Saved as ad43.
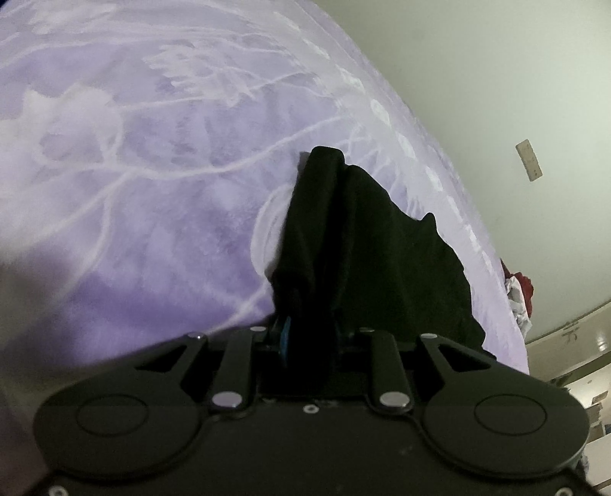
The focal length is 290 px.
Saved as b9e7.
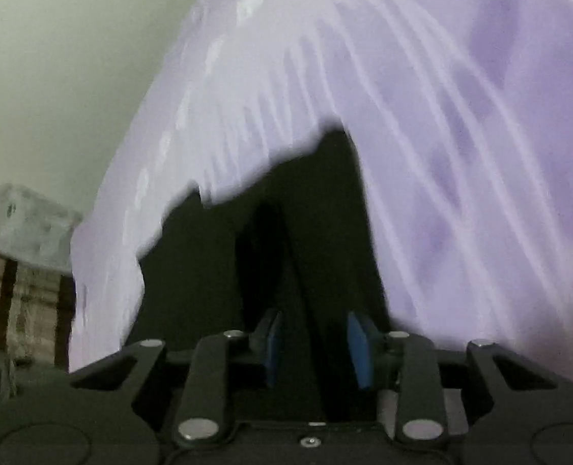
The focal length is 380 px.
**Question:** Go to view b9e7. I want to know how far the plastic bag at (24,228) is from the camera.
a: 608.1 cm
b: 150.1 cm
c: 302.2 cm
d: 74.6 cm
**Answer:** b

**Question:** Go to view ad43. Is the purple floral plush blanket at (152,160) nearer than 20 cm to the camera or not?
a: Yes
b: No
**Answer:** a

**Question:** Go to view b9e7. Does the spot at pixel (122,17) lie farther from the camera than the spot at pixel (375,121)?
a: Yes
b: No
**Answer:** a

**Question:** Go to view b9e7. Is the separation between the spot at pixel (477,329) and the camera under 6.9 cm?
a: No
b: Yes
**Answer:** a

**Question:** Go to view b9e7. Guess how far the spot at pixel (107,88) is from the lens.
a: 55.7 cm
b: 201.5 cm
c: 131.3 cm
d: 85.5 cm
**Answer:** c

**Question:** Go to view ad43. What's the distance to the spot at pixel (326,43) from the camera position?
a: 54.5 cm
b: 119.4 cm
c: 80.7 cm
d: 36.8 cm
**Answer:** a

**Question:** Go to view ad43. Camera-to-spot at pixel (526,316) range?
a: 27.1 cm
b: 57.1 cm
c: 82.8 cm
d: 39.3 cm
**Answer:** c

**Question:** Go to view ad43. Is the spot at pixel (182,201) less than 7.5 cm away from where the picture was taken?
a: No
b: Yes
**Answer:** a

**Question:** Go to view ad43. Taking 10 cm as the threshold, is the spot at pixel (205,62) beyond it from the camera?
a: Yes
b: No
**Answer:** a

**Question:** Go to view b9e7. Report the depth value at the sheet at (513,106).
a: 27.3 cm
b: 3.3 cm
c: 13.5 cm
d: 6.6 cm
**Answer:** c

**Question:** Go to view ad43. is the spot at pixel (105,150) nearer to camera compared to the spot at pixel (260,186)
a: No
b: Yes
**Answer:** b

